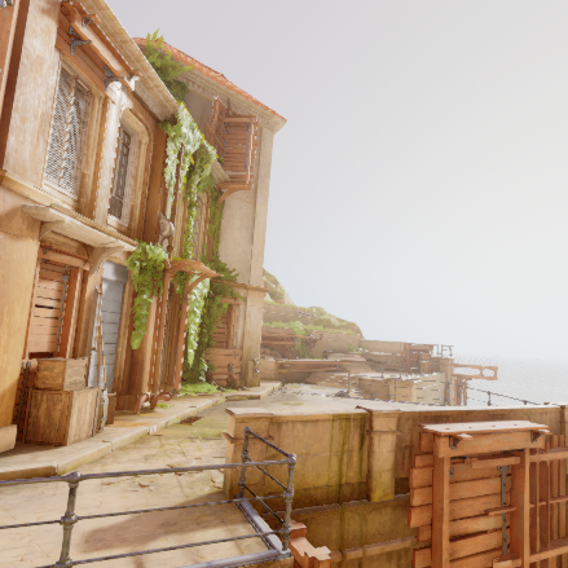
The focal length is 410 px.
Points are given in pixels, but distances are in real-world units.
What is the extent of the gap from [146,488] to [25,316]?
12.7 ft

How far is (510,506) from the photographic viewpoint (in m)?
7.55

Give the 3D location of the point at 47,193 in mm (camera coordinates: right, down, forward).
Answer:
(-4230, -1629, 8079)

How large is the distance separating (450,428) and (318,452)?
234 centimetres

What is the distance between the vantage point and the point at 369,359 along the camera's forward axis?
29.6 metres

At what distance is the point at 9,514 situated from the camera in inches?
211

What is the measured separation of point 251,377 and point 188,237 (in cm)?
682

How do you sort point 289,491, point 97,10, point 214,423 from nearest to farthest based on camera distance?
point 289,491
point 97,10
point 214,423

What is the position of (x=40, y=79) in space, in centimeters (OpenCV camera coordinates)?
(-437, -372, 819)

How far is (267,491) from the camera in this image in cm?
624

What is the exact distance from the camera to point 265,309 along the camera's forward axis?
27.4 meters

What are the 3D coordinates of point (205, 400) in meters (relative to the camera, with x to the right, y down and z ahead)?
(-2.51, 3.85, 13.90)

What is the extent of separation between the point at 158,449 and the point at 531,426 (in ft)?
23.8

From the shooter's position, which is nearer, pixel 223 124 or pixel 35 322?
pixel 35 322

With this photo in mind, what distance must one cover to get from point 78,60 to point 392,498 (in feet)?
35.3

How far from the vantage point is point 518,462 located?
7517mm

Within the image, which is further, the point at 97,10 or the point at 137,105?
the point at 137,105

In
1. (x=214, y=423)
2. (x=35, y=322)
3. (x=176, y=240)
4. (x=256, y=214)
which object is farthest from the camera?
(x=256, y=214)

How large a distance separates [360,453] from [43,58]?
29.9 ft

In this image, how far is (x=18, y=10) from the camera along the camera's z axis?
25.6 ft

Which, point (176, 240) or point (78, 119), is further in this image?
point (176, 240)

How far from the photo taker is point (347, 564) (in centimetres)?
646

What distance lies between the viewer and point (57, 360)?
8.23 metres
